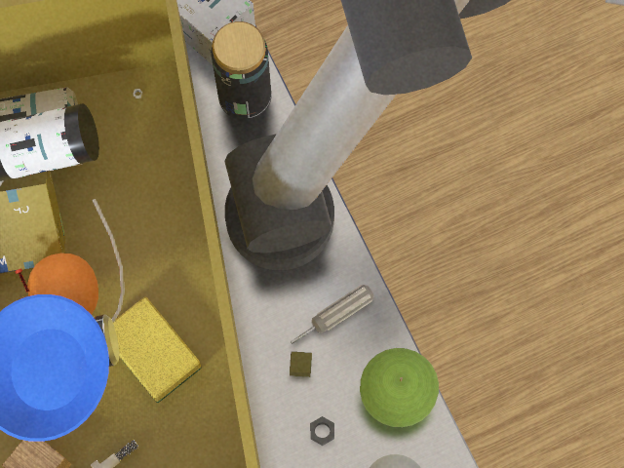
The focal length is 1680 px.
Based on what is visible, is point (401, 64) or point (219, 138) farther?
point (219, 138)

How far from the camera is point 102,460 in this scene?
5.871 feet

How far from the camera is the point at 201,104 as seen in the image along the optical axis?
6.248 ft

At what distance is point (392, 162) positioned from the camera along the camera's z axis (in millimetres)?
2655

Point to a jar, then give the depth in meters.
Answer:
(241, 70), 1.755 meters

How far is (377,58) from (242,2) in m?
0.52

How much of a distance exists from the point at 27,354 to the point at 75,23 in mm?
355

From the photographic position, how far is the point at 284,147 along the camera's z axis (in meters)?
1.63

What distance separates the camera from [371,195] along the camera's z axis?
264.0 cm

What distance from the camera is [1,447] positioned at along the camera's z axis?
1.79 m

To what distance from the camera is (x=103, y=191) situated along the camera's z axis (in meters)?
1.87

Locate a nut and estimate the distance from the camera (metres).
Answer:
(318, 423), 1.789 metres

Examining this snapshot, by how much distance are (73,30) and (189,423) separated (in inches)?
17.18

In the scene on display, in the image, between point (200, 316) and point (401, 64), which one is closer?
point (401, 64)

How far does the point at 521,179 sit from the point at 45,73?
99.3cm

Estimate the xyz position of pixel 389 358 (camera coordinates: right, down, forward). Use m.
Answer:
(0.081, 0.129, 1.751)

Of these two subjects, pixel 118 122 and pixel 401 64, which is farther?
pixel 118 122

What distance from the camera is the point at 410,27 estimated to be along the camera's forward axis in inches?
53.42

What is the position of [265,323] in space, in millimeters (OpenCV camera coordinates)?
(-50, 97, 1833)
